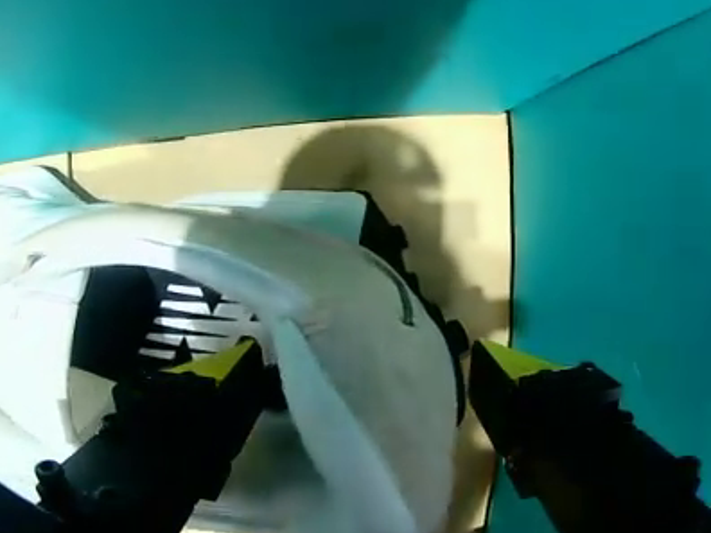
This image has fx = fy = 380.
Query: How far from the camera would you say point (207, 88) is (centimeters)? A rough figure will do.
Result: 10
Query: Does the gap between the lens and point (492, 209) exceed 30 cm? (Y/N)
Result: N
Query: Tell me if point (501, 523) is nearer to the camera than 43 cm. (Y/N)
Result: Y
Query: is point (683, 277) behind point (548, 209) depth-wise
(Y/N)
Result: N
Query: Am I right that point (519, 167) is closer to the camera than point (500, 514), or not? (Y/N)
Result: Y
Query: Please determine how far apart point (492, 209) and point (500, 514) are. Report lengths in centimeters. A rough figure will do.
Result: 18
